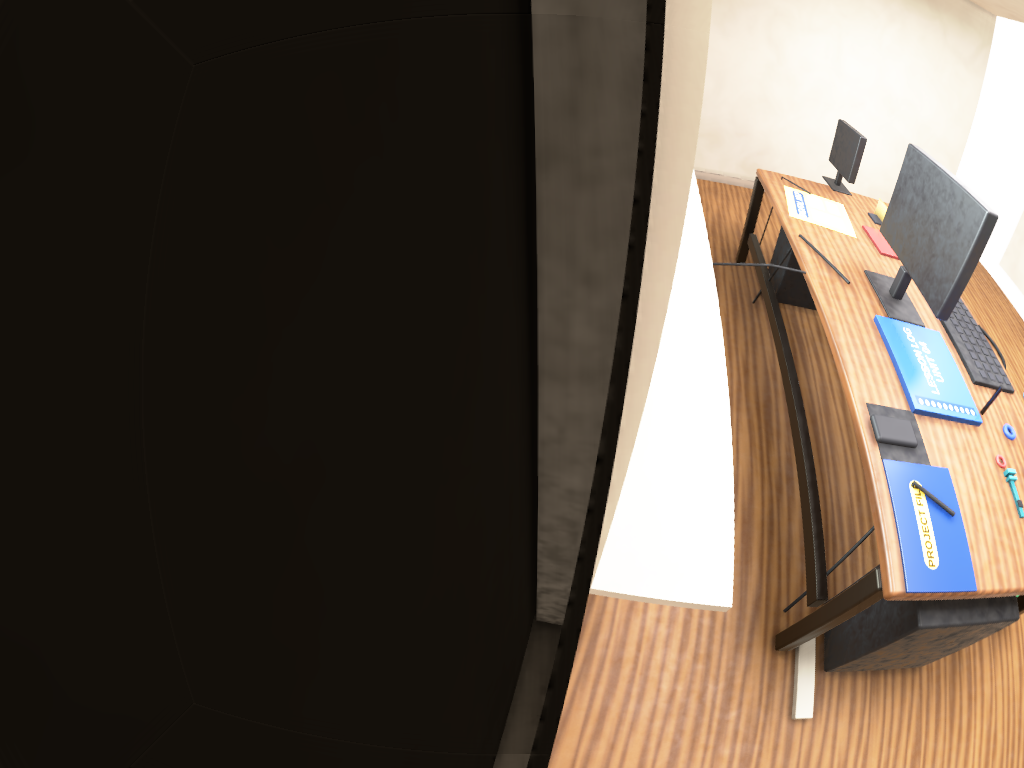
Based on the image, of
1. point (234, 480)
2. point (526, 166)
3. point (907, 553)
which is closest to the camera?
point (234, 480)

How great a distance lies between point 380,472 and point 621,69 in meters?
0.172

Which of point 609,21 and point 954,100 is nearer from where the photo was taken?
point 609,21

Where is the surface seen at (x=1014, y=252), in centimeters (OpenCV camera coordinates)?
(594.9, -155.7, 312.2)

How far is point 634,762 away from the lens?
1194 millimetres

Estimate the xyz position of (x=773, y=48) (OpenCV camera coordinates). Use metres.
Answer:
(2.394, -3.071, 3.079)

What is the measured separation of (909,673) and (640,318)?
7.281 feet

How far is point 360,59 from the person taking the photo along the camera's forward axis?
68 mm

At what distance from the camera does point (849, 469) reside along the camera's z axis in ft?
6.279

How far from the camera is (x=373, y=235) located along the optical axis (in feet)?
0.291

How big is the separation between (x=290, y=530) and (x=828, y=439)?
2602 mm

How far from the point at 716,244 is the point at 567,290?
142.53 inches

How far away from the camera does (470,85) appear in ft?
0.392

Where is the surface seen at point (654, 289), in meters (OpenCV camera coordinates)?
(0.073, -0.048, 0.230)

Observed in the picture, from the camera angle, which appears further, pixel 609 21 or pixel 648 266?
pixel 648 266

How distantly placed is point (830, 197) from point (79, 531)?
3392 mm

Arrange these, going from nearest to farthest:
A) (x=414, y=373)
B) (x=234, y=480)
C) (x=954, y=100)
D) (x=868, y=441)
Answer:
1. (x=234, y=480)
2. (x=414, y=373)
3. (x=868, y=441)
4. (x=954, y=100)

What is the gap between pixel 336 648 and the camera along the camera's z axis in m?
0.094

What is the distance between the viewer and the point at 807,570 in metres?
1.388

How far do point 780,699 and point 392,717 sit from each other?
1855mm

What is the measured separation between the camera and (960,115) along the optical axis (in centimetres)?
264.4

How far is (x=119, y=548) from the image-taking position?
3.9 centimetres

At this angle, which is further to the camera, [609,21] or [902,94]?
[902,94]
